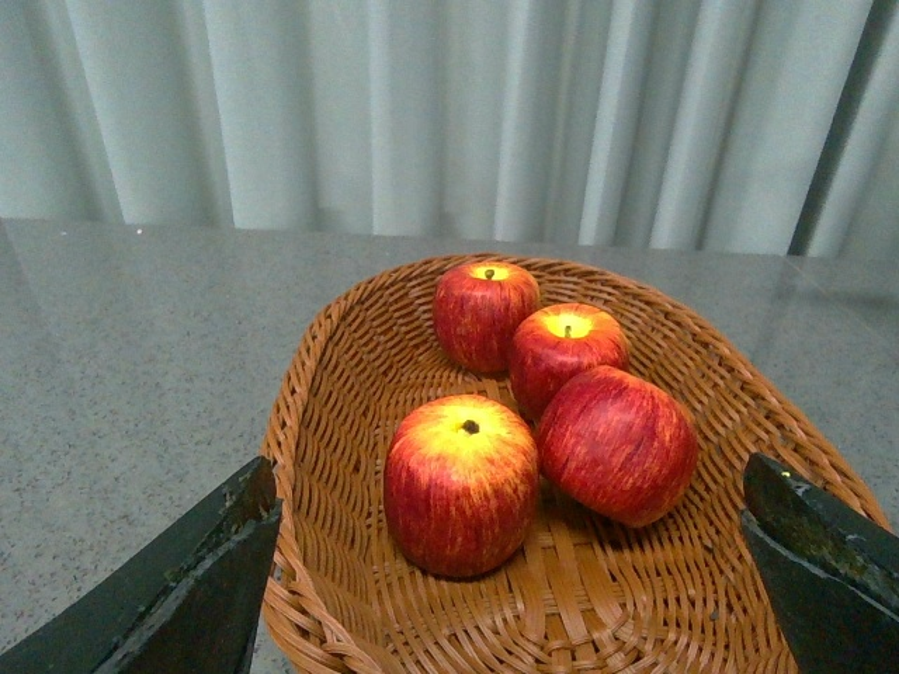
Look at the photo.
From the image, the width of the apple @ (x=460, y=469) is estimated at 2.5 in.
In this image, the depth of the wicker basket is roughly 9.2 in.
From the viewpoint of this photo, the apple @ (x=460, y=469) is 8.6 in away.
